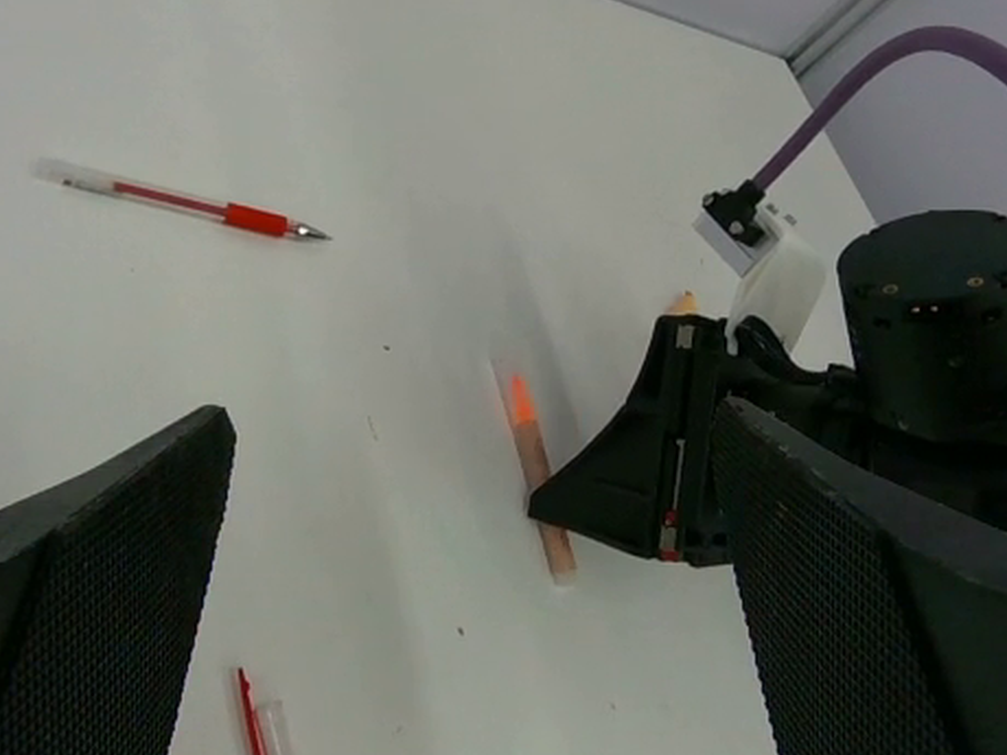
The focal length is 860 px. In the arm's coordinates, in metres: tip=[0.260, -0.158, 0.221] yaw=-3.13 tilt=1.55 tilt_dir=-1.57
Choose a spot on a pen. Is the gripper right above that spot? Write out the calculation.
Pen: pixel (228, 213)
Going straight down, the gripper lands at: (159, 698)
Offset right in the picture ~ -0.018 m (measured parallel to the ground, though from here the point appears right of the landing spot)
Offset up in the picture ~ 0.214 m
Picture right, in the arm's axes = (cos(yaw), sin(yaw)) = (cos(-3.13), sin(-3.13)) = (-1.000, -0.012)
Picture up, in the arm's axes = (-sin(yaw), cos(yaw)) = (0.012, -1.000)
Move = offset right * picture right + offset up * picture up = -0.018 * (-1.000, -0.012) + 0.214 * (0.012, -1.000) = (0.021, -0.214) m
Goal = tip + move = (0.260, -0.158) + (0.021, -0.214) = (0.281, -0.372) m
Length of the move = sqrt(0.021**2 + (-0.214)**2) = 0.215 m
Lined up (within 0.02 m)? 0.215 >= 0.02, so no
